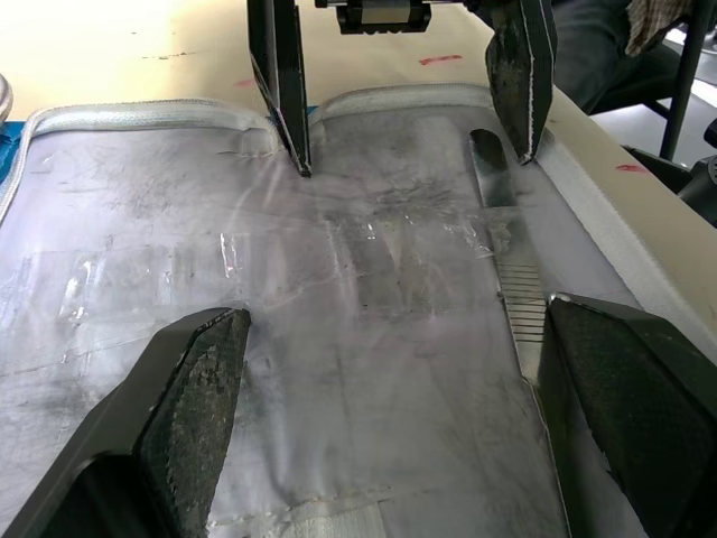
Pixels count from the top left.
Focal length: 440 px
> How far off is the surface at [593, 336] from the surface at [383, 297]? Report lengths in cm. Digits only.
4.6
> How far off is the surface at [597, 430] from the surface at [511, 479]? Report lengths in cm. Digits only.
1.8
> How far off is the surface at [29, 399] from the surface at [467, 423]? Report lengths in cm. Digits only.
9.0
> The surface at [406, 196] — depth? Report lengths in cm. Digits only.
12.8
> What's the camera depth reading for the surface at [29, 399]? Report lengths in cm. Digits only.
8.8
> whats closer to the camera the surface at [511, 479] or the surface at [383, 297]
surface at [511, 479]
> Tell me how far into the scene the surface at [597, 430] sits, measured from the camera. Report lengths in cm. Digits only.
7.6
